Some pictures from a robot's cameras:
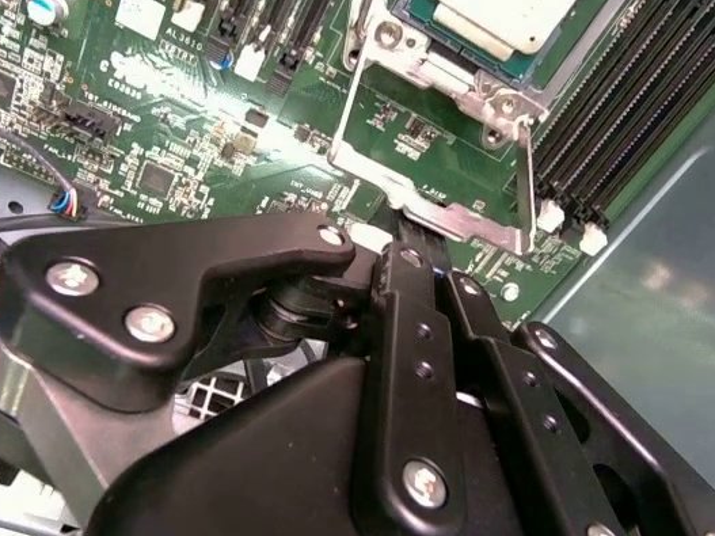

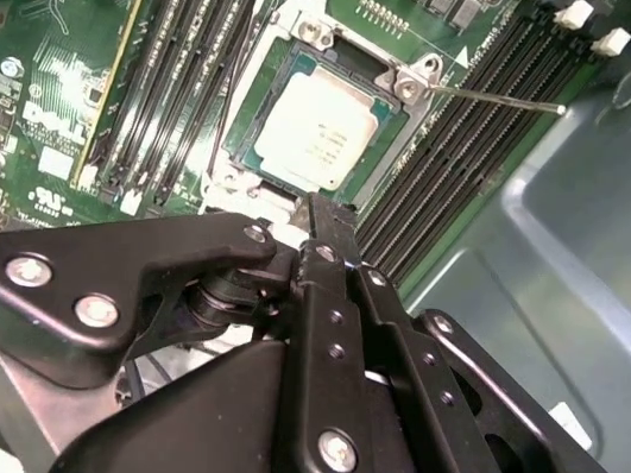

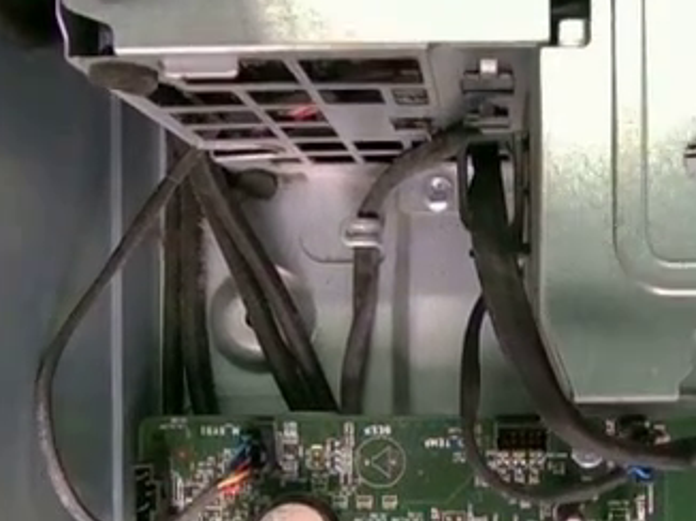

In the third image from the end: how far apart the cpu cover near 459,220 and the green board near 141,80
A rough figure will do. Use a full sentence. The actual distance between the cpu cover near 459,220 and the green board near 141,80 is close to 12 cm.
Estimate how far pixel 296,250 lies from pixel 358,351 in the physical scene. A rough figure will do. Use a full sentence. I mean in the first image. The Euclidean distance from pixel 358,351 to pixel 296,250 measures 2 cm.
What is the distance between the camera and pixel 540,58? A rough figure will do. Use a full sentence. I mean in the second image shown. From where the picture was taken, pixel 540,58 is about 20 cm away.
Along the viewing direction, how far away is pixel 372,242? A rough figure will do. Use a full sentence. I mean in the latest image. Pixel 372,242 lies at roughly 22 cm from the camera.
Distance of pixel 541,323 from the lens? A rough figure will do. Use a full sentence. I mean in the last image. Pixel 541,323 lies at roughly 12 cm from the camera.
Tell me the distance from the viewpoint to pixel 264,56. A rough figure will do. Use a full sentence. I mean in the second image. From the lens, pixel 264,56 is about 19 cm away.
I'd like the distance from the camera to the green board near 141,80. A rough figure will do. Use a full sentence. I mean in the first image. In camera coordinates, the green board near 141,80 has a depth of 18 cm.
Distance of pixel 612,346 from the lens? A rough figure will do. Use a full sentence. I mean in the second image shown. Seen from the camera, pixel 612,346 lies at a depth of 15 cm.
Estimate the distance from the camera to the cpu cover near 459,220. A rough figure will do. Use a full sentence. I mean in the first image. The photo places the cpu cover near 459,220 at a depth of 16 cm.
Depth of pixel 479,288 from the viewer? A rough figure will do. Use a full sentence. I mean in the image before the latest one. The camera sees pixel 479,288 at a depth of 21 cm.
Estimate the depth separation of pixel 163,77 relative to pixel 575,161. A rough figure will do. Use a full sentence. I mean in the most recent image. The camera's distance to pixel 163,77 is greater than its distance to pixel 575,161 by 3 cm.
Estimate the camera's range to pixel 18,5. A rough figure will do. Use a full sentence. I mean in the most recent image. By my estimate, pixel 18,5 is 16 cm from the camera.
